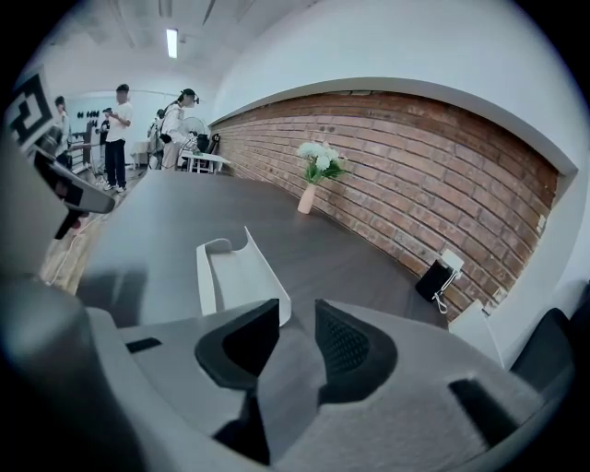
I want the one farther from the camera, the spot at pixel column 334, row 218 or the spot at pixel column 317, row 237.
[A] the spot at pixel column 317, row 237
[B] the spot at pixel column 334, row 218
B
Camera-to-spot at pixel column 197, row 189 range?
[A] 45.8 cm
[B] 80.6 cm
A
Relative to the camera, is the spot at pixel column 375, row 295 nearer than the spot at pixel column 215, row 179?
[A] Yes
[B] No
A
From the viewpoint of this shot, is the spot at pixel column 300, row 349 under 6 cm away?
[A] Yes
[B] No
B
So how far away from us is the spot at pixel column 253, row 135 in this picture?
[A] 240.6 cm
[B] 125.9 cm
B
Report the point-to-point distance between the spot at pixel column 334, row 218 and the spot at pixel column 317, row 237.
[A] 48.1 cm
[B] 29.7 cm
B
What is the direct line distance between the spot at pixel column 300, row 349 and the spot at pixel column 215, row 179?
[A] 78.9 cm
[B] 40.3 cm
A
